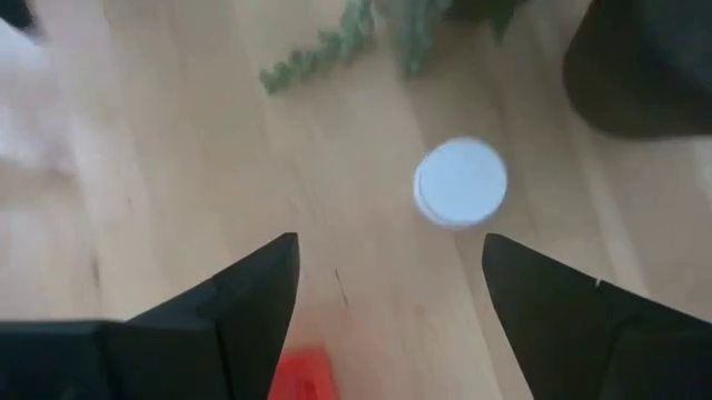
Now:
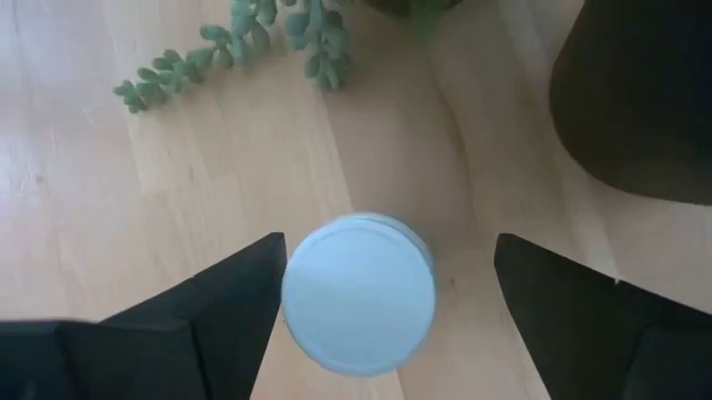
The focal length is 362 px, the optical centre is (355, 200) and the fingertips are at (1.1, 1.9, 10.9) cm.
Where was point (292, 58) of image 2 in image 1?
[379, 53]
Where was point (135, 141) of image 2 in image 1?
[267, 115]
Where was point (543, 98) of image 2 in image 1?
[558, 70]
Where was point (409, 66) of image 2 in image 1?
[465, 57]
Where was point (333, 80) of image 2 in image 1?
[412, 68]
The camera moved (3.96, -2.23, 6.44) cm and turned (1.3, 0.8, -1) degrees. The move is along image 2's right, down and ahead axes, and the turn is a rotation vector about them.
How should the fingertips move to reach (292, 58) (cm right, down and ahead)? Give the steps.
Same point in image 1: (379, 53)
Lens distortion: small
With the camera's turn undone = (379, 53) rotated by (-1.3, -0.8, 1) degrees = (376, 63)
Shift in x = 376 - 292 = 84 px
Pixels from centre = 376 - 355 = 21 px
Depth = (focal length * move right - pixels from centre * move ahead) / shift = (362 * 3.96 - 21 * 6.44) / 84 = (1433.52 - 135.24) / 84 = 1298.28 / 84 = 15.5 cm
Right of the camera = (x - centre x) * depth / focal length = (292 - 355) * 15.5 / 362 = -2.7 cm
Down from the camera = (y - centre y) * depth / focal length = (58 - 200) * 15.5 / 362 = -6.1 cm
From the fingertips = (right, down, depth) - fingertips = (-2.7, -6.1, 15.5) - (1.1, 1.9, 10.9) = (-3.8, -8.0, 4.6) cm
Would closing now pinch that exact spot? no
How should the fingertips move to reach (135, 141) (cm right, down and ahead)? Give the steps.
Same point in image 1: (267, 115)
Lens distortion: small
With the camera's turn undone = (267, 115) rotated by (-1.3, -0.8, 1) degrees = (264, 122)
Shift in x = 264 - 135 = 129 px
Pixels from centre = 264 - 355 = -91 px
Depth = (focal length * move right - pixels from centre * move ahead) / shift = (362 * 3.96 - (-91) * 6.44) / 129 = (1433.52 - (-586.04)) / 129 = 2019.56 / 129 = 15.7 cm
Right of the camera: about -9.7 cm
Down from the camera: about -2.6 cm
From the fingertips = (right, down, depth) - fingertips = (-9.7, -2.6, 15.7) - (1.1, 1.9, 10.9) = (-10.8, -4.5, 4.8) cm
Would closing now pinch that exact spot? no
